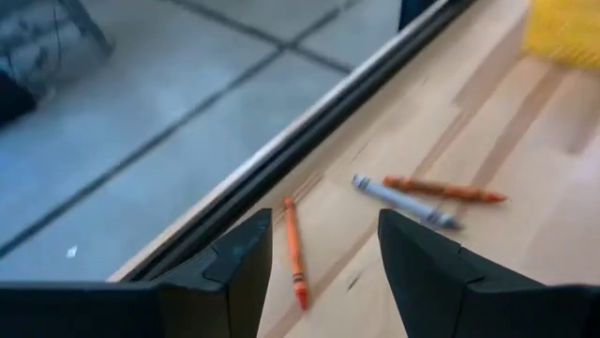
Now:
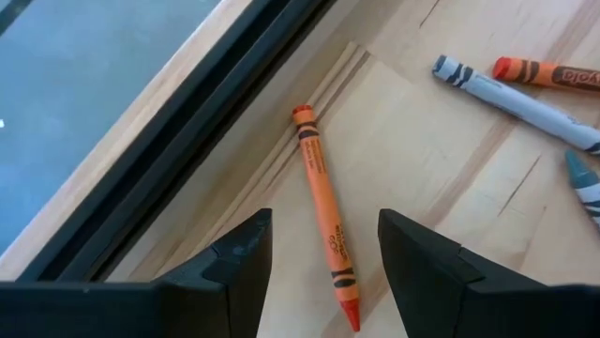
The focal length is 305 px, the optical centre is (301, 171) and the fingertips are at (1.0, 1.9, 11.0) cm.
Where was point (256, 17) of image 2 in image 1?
[265, 162]
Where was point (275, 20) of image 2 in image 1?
[273, 162]
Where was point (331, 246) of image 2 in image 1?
[294, 261]
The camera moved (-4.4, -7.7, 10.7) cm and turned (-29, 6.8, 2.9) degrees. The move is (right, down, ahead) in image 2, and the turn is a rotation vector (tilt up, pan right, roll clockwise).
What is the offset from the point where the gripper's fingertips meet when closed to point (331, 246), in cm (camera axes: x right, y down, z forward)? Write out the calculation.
Match in image 1: (294, 261)
Lens distortion: small
Without the rotation = (294, 261) rotated by (29, -6.8, -2.9) degrees = (258, 104)
Disparity in y = 104 - 246 = -142 px
Pixels from centre = 104 - 171 = -67 px
Depth = (focal length * move down - pixels from centre * move ahead) / disparity = (305 * (-7.7) - (-67) * 10.7) / (-142) = (-2348.5 - (-716.9)) / (-142) = -1631.6 / (-142) = 11.5 cm
Right of the camera = (x - centre x) * depth / focal length = (331 - 301) * 11.5 / 305 = 1.1 cm
Down from the camera = (y - centre y) * depth / focal length = (246 - 171) * 11.5 / 305 = 2.8 cm
Offset = (right, down, depth) - fingertips = (1.1, 2.8, 11.5) - (1.0, 1.9, 11.0) = (0.1, 0.9, 0.5) cm
Between the fingers? maybe
